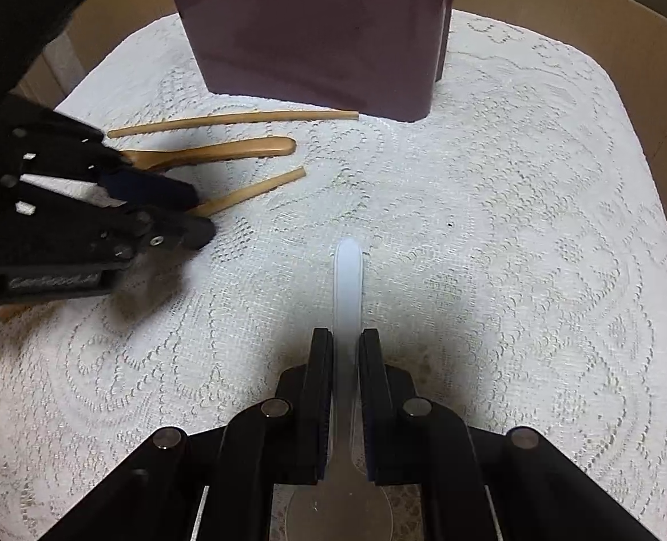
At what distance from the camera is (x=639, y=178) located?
16.9 centimetres

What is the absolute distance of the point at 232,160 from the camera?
20.1 centimetres

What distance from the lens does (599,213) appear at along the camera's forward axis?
160mm

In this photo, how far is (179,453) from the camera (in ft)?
0.21

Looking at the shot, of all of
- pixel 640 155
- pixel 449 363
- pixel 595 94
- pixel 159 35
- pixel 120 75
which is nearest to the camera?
pixel 449 363

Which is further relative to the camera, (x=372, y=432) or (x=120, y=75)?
(x=120, y=75)

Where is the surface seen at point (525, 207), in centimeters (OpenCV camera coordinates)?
(10.3, -3.3, 16.7)

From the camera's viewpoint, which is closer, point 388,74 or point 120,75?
point 388,74

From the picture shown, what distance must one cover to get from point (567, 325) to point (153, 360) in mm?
193

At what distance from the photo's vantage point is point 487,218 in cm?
16.6

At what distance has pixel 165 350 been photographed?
148mm

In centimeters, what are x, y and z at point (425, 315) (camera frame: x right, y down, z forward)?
(3.9, 1.9, 14.7)

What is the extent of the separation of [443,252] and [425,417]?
0.322ft

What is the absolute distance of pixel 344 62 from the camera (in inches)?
7.12

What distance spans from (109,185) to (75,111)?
245mm

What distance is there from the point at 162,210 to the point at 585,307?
20.4 centimetres

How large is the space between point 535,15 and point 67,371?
1.545 feet

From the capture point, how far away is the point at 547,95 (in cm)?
21.1

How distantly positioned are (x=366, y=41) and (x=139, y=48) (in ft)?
1.10

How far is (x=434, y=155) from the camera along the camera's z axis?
0.619 feet

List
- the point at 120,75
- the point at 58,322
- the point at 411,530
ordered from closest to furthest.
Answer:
the point at 411,530 → the point at 58,322 → the point at 120,75

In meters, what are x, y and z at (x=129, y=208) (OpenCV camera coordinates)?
(-0.085, -0.024, 0.128)

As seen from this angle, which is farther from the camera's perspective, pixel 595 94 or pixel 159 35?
pixel 159 35
